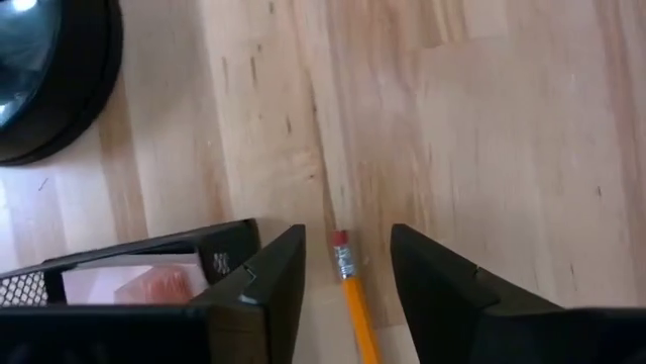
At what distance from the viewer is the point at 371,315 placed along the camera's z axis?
0.467 feet

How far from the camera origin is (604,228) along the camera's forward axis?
13.2 centimetres

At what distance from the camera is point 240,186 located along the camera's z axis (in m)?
0.148

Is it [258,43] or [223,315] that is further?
[258,43]

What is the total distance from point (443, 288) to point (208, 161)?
116 millimetres

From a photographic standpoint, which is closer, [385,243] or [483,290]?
[483,290]

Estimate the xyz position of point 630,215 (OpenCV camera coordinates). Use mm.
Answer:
(124, 13, 131)

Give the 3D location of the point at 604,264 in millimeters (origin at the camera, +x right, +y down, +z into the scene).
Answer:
(114, 33, 133)

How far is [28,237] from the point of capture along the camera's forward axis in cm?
15.8

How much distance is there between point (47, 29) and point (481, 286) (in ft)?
0.575

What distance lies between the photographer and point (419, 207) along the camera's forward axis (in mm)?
140

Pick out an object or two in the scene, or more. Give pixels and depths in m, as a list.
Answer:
- orange pencil (352,301): 0.137 m

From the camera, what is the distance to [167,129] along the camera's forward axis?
151 mm

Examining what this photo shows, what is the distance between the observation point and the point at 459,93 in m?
0.138

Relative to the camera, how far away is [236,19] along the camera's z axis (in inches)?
5.80

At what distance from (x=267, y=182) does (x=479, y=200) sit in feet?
0.300

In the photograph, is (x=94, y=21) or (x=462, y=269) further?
(x=94, y=21)

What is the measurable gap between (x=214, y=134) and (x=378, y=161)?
7.5 cm
